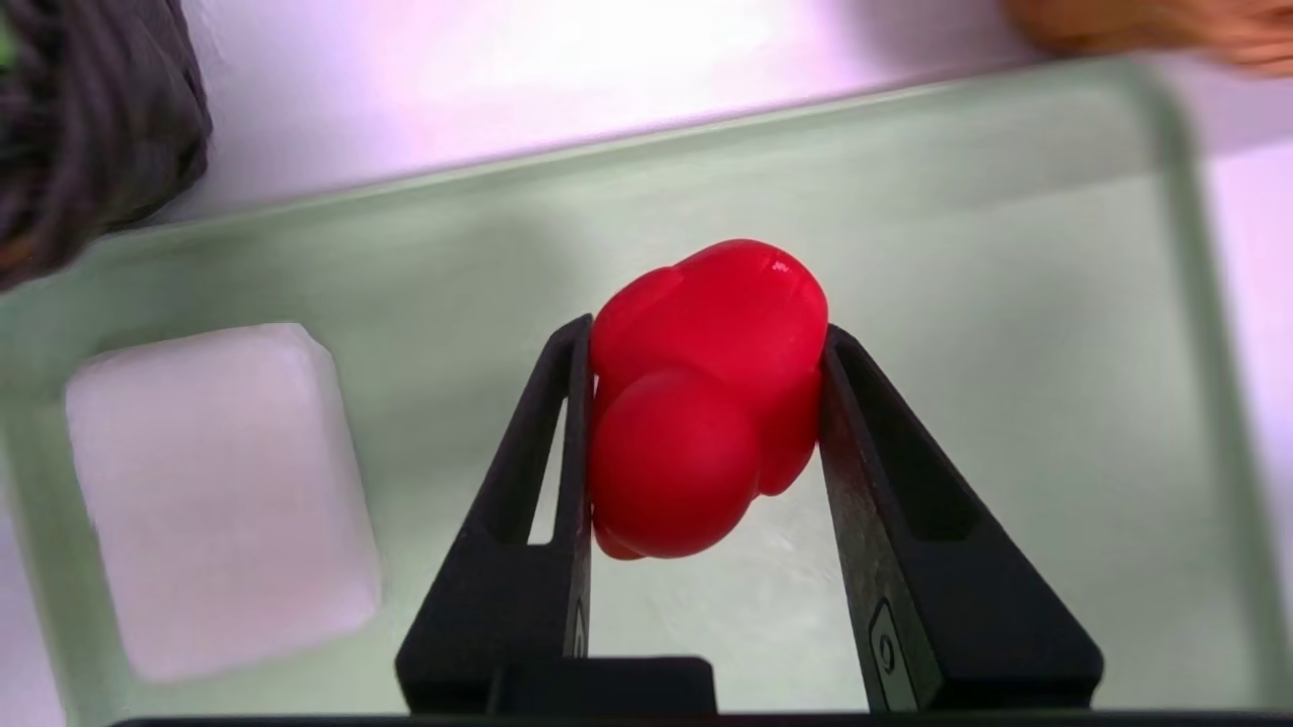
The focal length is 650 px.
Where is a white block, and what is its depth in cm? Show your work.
Pixel: (213, 452)
Edges: (186, 338), (260, 659)
Size in pixels = √((260 − 186)² + (659 − 338)²) = 329 px
Physical size ≈ 8.5 cm
Depth = focal length × physical size ÷ size in pixels = 650 × 8.5 ÷ 329 = 16.8 cm
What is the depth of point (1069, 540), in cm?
22.9
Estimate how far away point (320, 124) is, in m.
0.20
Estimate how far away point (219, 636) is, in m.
0.17
